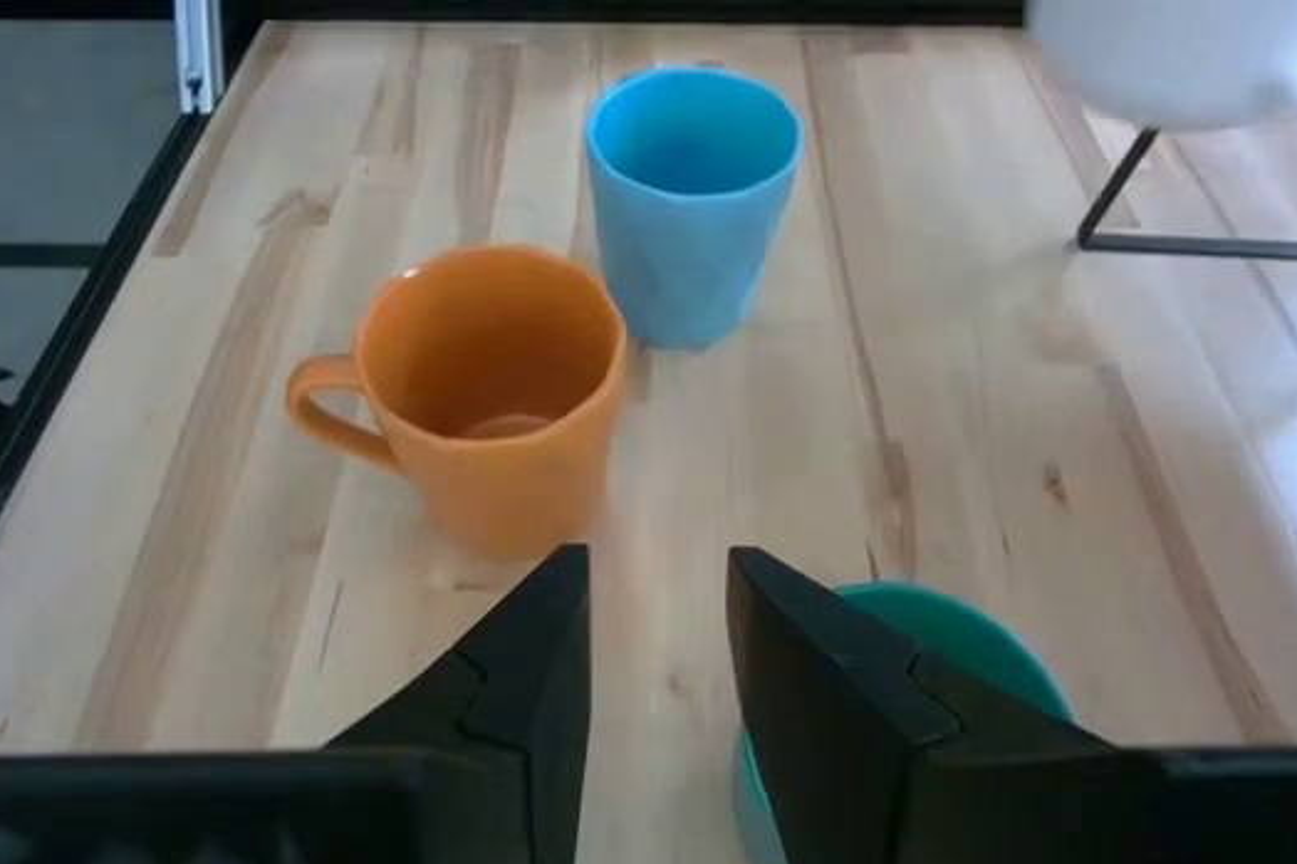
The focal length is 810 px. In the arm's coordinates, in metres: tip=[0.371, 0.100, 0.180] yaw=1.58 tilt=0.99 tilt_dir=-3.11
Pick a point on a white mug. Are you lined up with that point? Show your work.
White mug: at (1176, 63)
Going straight down, the gripper lands at: (657, 839)
Gap right in the picture ≈ 0.144 m
Gap up in the picture ≈ 0.161 m
Picture right, in the arm's axes = (cos(yaw), sin(yaw)) = (cos(1.58), sin(1.58)) = (-0.009, 1.000)
Picture up, in the arm's axes = (-sin(yaw), cos(yaw)) = (-1.000, -0.009)
Move = gap right · picture right + gap up · picture up = 0.144 · (-0.009, 1.000) + 0.161 · (-1.000, -0.009) = (-0.162, 0.143) m
New position = tip + move = (0.371, 0.100) + (-0.162, 0.143) = (0.209, 0.243) m
Distance to move = √((-0.162)² + 0.143²) = 0.216 m
Lined up (within 0.02 m)? 0.216 ≥ 0.02, so no
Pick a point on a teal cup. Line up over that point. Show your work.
Teal cup: at (934, 617)
Going straight down, the gripper lands at: (657, 839)
Gap right in the picture ≈ 0.070 m
Gap up in the picture ≈ 0.035 m
Picture right, in the arm's axes = (cos(yaw), sin(yaw)) = (cos(1.58), sin(1.58)) = (-0.009, 1.000)
Picture up, in the arm's axes = (-sin(yaw), cos(yaw)) = (-1.000, -0.009)
Move = gap right · picture right + gap up · picture up = 0.070 · (-0.009, 1.000) + 0.035 · (-1.000, -0.009) = (-0.036, 0.070) m
New position = tip + move = (0.371, 0.100) + (-0.036, 0.070) = (0.335, 0.170) m
Distance to move = √((-0.036)² + 0.070²) = 0.079 m
Lined up already (within 0.02 m)? 0.079 ≥ 0.02, so no
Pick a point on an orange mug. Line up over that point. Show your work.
Orange mug: at (488, 360)
Going straight down, the gripper lands at: (657, 839)
Gap right in the picture ≈ -0.060 m
Gap up in the picture ≈ 0.158 m
Picture right, in the arm's axes = (cos(yaw), sin(yaw)) = (cos(1.58), sin(1.58)) = (-0.009, 1.000)
Picture up, in the arm's axes = (-sin(yaw), cos(yaw)) = (-1.000, -0.009)
Move = gap right · picture right + gap up · picture up = -0.060 · (-0.009, 1.000) + 0.158 · (-1.000, -0.009) = (-0.157, -0.061) m
New position = tip + move = (0.371, 0.100) + (-0.157, -0.061) = (0.214, 0.039) m
Distance to move = √((-0.157)² + (-0.061)²) = 0.168 m
Lined up already (within 0.02 m)? 0.168 ≥ 0.02, so no
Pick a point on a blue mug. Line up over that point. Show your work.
Blue mug: at (696, 137)
Going straight down, the gripper lands at: (657, 839)
Gap right in the picture ≈ 0.028 m
Gap up in the picture ≈ 0.272 m
Picture right, in the arm's axes = (cos(yaw), sin(yaw)) = (cos(1.58), sin(1.58)) = (-0.009, 1.000)
Picture up, in the arm's axes = (-sin(yaw), cos(yaw)) = (-1.000, -0.009)
Move = gap right · picture right + gap up · picture up = 0.028 · (-0.009, 1.000) + 0.272 · (-1.000, -0.009) = (-0.272, 0.026) m
New position = tip + move = (0.371, 0.100) + (-0.272, 0.026) = (0.099, 0.126) m
Distance to move = √((-0.272)² + 0.026²) = 0.273 m
Lined up already (within 0.02 m)? 0.273 ≥ 0.02, so no
